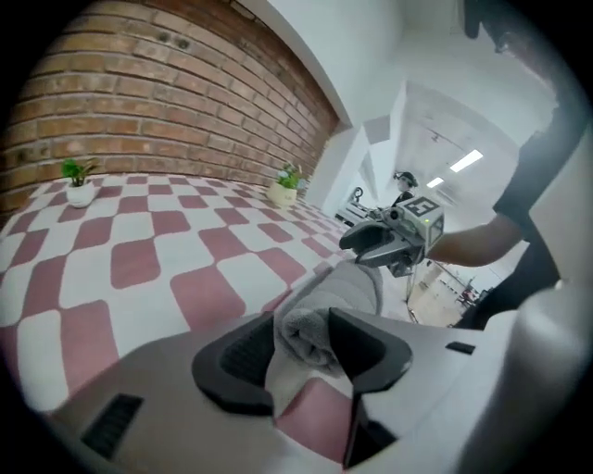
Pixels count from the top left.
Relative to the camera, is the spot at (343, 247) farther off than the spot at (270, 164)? No
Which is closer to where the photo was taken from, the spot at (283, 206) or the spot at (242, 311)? spot at (242, 311)
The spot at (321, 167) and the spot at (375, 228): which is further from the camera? spot at (321, 167)
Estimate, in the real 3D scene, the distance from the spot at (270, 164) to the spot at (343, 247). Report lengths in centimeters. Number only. 68.8
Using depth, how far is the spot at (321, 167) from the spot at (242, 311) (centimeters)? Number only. 116.5
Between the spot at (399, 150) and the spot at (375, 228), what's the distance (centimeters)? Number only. 462.6
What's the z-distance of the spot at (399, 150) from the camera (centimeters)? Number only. 306.7
